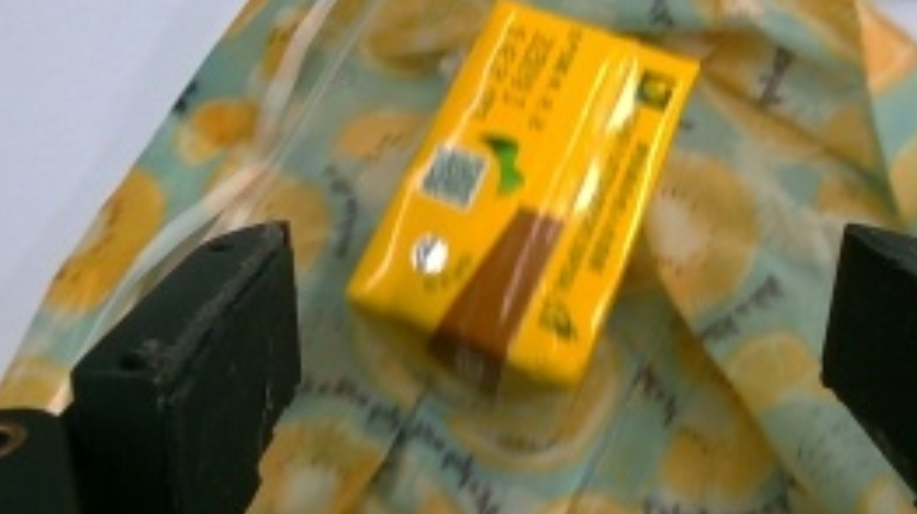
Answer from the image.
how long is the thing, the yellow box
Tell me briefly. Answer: close to 2.5 inches
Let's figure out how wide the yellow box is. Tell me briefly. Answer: The yellow box: about 1.5 inches.
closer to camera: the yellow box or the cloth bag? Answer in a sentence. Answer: The yellow box is in front.
